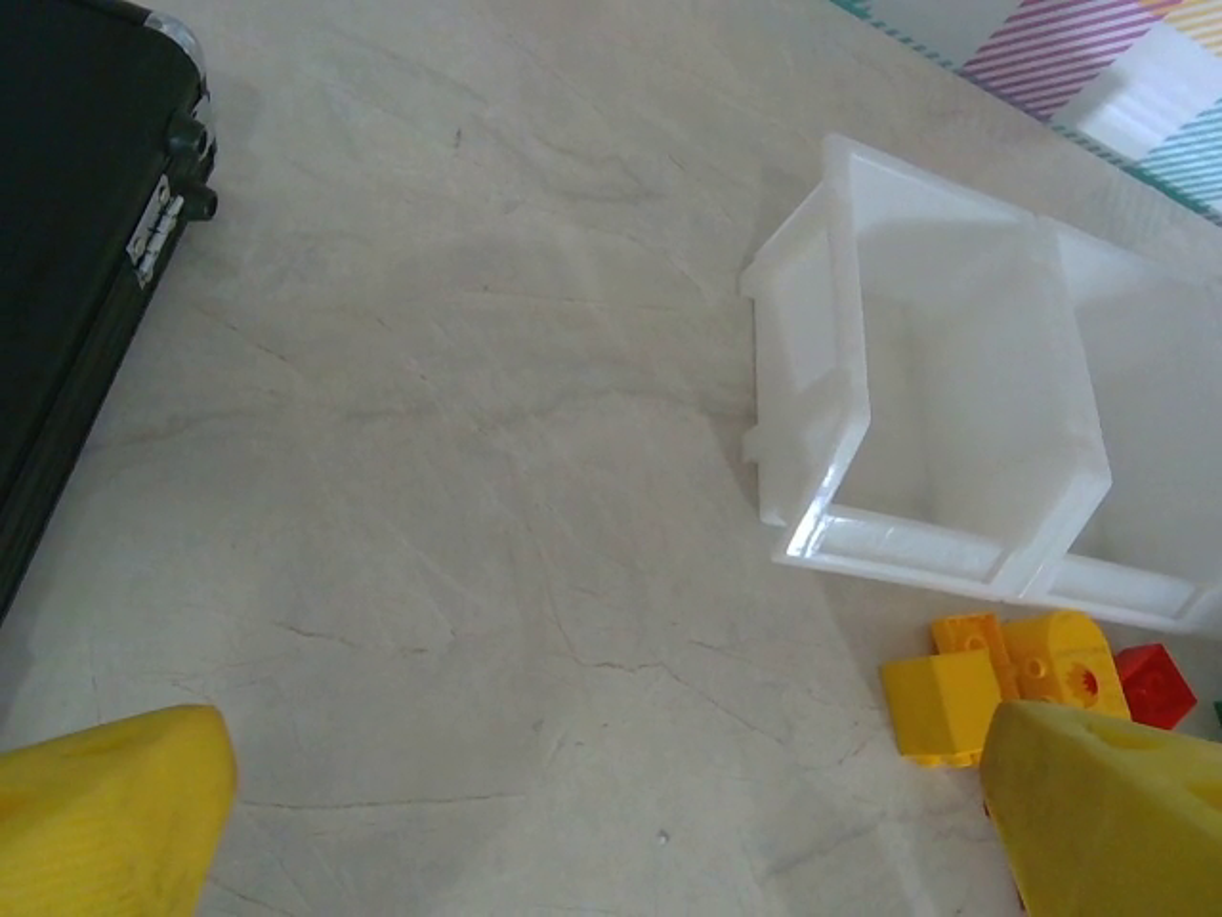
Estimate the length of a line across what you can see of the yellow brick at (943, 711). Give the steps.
Physical size: about 4.3 cm
Opposite edges: (936, 655), (951, 765)
Size in the image = sqrt((951 - 936)^2 + (765 - 655)^2) = 111 px
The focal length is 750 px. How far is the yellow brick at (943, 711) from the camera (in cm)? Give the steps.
Depth = focal length * physical size / size in the image = 750 * 4.3 / 111 = 29.1 cm
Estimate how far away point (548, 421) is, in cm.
31.1
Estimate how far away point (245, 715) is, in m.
0.233
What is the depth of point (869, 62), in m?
0.498
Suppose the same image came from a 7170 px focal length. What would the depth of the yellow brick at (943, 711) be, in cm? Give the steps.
Depth = focal length * physical size / size in the image = 7170 * 4.3 / 111 = 277.8 cm
